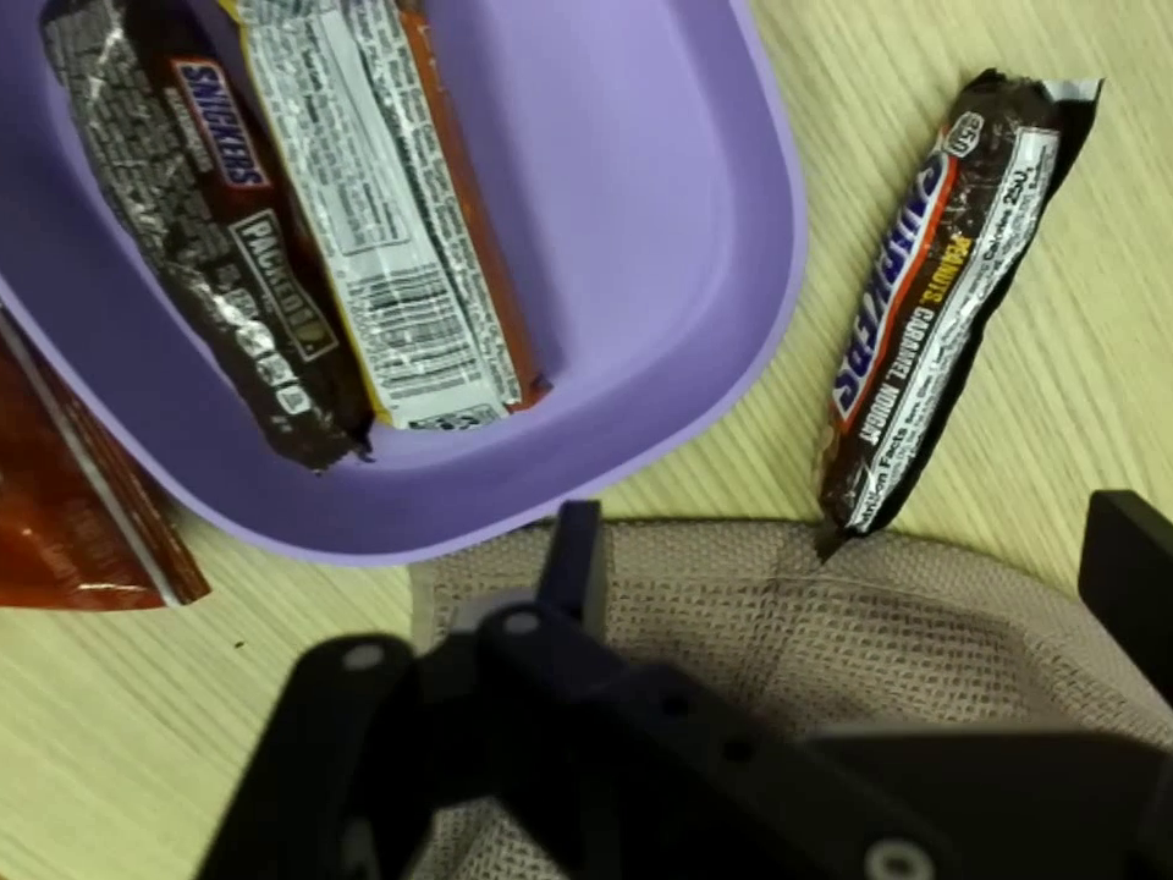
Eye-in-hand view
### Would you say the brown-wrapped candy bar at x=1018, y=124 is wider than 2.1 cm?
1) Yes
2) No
1

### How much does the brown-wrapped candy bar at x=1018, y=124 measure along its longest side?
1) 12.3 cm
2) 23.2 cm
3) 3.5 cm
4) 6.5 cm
1

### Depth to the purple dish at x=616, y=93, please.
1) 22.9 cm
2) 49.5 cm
1

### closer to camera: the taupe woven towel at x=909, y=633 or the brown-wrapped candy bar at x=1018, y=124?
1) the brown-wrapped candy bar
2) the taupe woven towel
1

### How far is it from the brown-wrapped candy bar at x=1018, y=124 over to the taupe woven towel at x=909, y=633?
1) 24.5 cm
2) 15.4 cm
2

